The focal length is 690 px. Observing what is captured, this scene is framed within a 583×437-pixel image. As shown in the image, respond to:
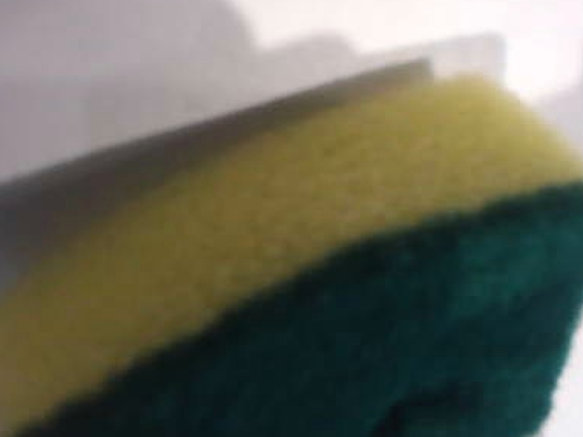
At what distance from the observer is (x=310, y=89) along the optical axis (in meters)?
0.09

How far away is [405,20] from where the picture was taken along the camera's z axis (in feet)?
0.28

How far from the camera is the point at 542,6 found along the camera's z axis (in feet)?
0.30

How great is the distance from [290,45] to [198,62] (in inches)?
0.43

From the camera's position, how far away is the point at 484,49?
0.09 meters

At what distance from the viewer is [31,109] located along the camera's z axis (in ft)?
0.24

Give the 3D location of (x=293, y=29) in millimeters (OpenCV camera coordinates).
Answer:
(0, -22, 81)

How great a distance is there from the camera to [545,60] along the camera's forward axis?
9.5 cm

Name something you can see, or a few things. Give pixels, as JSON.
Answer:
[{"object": "sponge", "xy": [307, 304]}]

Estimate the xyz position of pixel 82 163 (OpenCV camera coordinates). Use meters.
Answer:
(-0.022, -0.006, 0.075)

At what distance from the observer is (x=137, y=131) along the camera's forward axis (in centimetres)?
7.8

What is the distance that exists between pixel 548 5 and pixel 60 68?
63mm

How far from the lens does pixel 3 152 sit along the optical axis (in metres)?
0.07
